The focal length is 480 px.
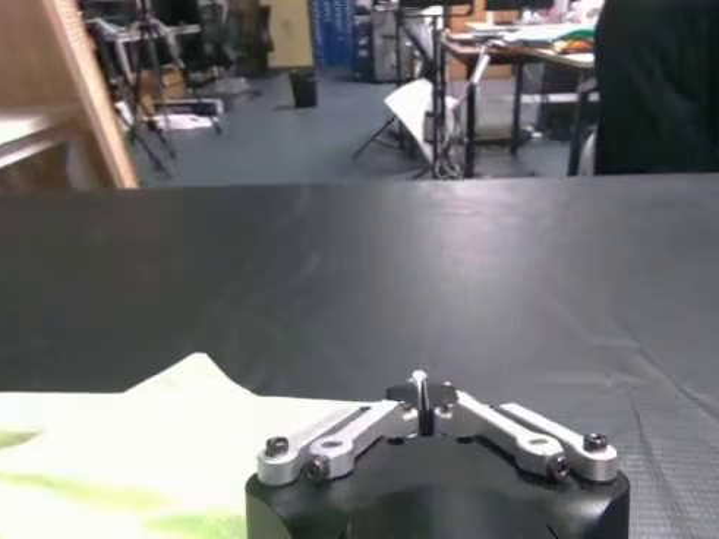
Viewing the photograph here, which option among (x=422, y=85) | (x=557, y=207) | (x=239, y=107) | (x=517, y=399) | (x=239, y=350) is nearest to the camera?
(x=517, y=399)

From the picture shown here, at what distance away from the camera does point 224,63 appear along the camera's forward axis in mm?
6088

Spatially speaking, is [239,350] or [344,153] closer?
[239,350]

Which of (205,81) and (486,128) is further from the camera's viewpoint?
(205,81)

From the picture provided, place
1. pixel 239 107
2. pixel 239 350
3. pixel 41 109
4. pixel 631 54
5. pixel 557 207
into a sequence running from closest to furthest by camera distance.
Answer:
pixel 239 350 → pixel 557 207 → pixel 631 54 → pixel 41 109 → pixel 239 107

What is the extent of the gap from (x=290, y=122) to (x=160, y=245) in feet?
14.351

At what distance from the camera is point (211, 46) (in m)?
6.058

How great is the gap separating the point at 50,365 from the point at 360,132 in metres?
3.970

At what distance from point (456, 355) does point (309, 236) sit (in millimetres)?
195

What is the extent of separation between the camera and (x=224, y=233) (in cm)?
43.8

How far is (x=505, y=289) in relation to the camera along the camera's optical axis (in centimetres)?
32.7

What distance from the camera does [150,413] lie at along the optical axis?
0.813ft

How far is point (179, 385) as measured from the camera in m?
0.264

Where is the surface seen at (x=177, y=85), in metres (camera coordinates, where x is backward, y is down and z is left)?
(-5.202, -1.915, 1.883)

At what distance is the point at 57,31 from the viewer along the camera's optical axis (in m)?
0.905

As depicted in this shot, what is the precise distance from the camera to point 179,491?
211 millimetres

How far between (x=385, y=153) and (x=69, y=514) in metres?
3.446

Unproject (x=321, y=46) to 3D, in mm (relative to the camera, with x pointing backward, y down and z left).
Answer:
(-7386, -3370, 561)

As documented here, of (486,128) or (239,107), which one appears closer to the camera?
(486,128)

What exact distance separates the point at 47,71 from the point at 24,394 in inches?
54.29

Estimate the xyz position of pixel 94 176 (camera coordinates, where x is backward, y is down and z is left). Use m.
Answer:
(-1.201, -0.221, 0.630)

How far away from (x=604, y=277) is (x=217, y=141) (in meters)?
4.153

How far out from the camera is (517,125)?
3.261m
